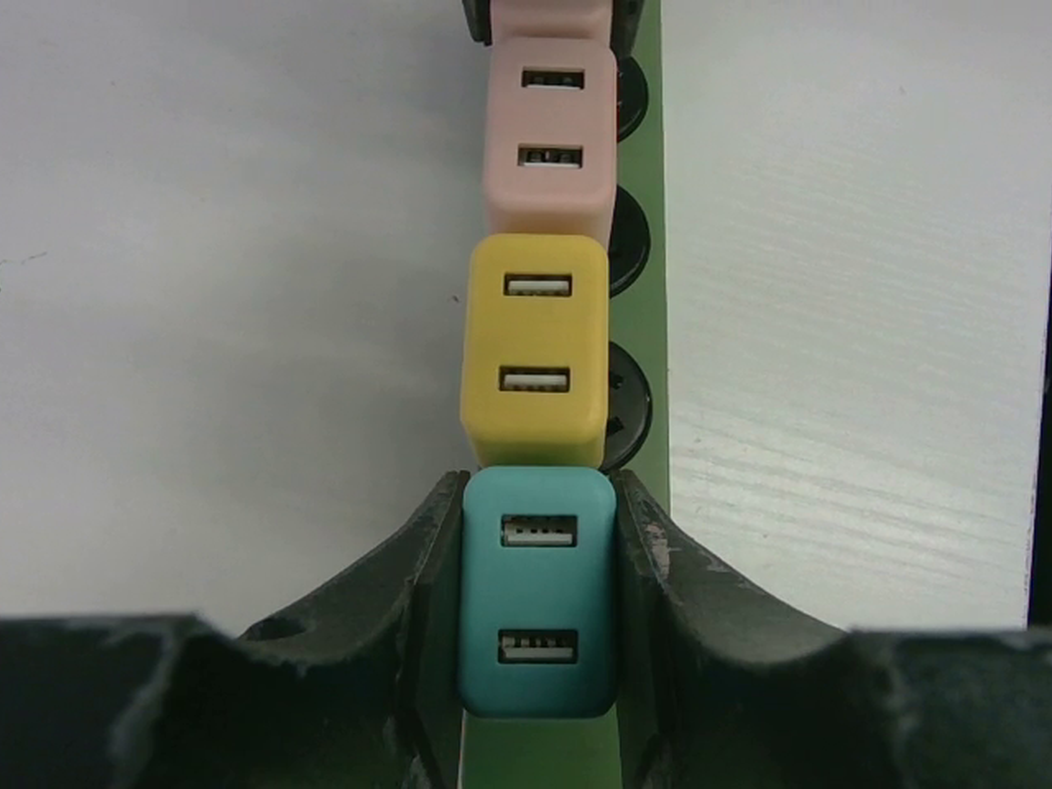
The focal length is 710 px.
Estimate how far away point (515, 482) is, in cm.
11.7
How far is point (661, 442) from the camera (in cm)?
16.9
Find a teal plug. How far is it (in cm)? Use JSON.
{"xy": [533, 592], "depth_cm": 11.2}
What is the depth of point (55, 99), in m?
0.226
